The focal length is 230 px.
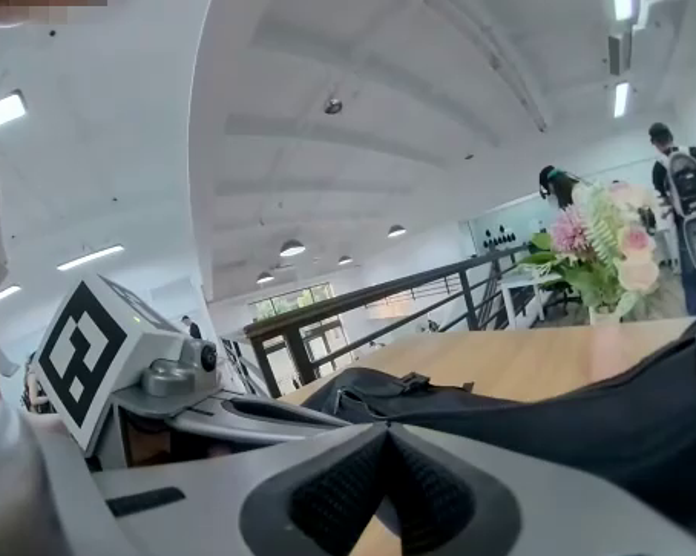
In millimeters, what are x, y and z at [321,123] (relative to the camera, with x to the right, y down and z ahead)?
(-461, -2350, 3298)

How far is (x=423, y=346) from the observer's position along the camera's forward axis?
0.77 meters

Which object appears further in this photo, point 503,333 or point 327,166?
point 327,166

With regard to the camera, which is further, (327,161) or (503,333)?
(327,161)

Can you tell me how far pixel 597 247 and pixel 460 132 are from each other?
16.638ft

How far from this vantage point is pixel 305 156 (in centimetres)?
397.2

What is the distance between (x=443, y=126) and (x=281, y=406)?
193.52 inches

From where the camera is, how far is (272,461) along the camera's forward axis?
6.1 cm

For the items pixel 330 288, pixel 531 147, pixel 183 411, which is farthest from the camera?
pixel 330 288

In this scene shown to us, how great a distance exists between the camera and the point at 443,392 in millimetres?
254

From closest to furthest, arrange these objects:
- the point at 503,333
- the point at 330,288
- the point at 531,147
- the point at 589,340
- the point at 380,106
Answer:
the point at 589,340, the point at 503,333, the point at 380,106, the point at 531,147, the point at 330,288

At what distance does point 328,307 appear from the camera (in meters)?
1.00

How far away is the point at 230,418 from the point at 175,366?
1.97 inches

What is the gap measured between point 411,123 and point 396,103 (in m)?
0.62

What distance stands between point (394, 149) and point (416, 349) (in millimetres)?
4520

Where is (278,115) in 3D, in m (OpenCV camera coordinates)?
(-1.011, -2.250, 2.948)

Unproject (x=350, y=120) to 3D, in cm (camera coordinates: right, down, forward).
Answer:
(-3.2, -246.5, 335.6)

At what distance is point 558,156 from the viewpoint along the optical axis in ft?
11.49

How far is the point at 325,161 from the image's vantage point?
4259mm

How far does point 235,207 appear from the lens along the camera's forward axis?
456.1 cm

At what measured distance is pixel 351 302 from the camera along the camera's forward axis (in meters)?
1.07

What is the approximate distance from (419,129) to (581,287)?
456.4 centimetres

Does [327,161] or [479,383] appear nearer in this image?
[479,383]
